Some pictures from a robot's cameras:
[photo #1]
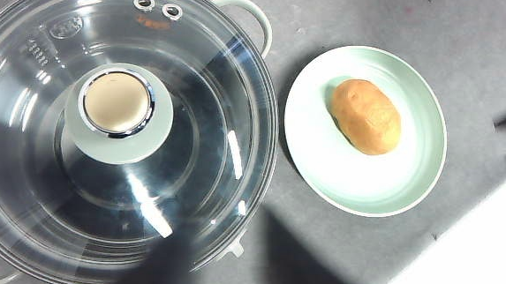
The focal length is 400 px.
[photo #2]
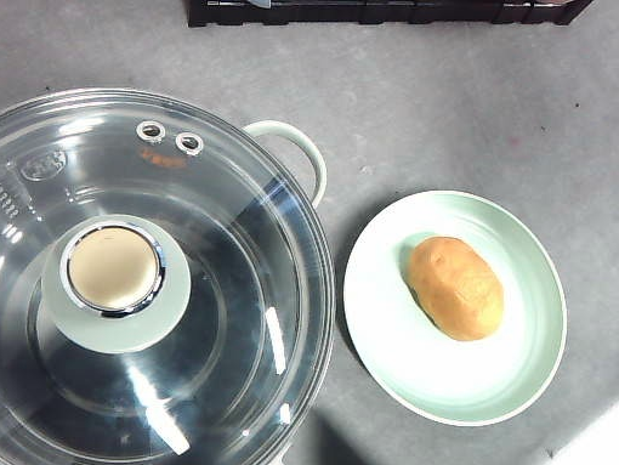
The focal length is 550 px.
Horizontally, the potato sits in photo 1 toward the right.
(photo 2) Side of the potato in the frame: right.
